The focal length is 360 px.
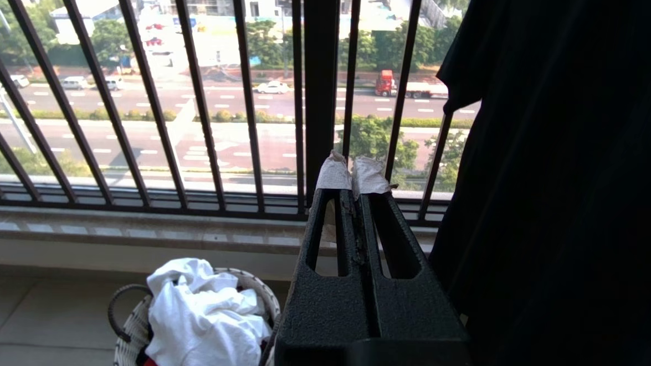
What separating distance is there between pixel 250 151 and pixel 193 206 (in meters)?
0.294

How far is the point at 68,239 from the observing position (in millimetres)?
1188

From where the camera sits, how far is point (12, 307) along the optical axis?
4.178ft

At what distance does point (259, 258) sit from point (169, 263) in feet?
1.062

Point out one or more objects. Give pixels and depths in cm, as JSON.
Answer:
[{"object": "basket", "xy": [130, 345], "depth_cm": 88.0}]

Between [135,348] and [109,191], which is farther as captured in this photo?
[109,191]

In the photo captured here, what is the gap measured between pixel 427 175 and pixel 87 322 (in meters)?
1.251

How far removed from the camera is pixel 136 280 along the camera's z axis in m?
1.344

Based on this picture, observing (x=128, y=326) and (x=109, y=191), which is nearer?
(x=128, y=326)

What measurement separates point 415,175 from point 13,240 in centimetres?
138.3

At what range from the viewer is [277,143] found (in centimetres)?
108.7

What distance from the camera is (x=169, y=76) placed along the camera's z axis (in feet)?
3.065

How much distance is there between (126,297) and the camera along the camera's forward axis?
1303mm

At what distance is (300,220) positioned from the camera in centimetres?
118.8

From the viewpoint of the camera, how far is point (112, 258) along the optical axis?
1269 mm

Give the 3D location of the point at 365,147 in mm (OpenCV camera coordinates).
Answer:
(117, -105, 1068)

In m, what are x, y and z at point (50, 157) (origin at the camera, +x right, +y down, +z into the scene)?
(-0.844, -0.078, 1.093)
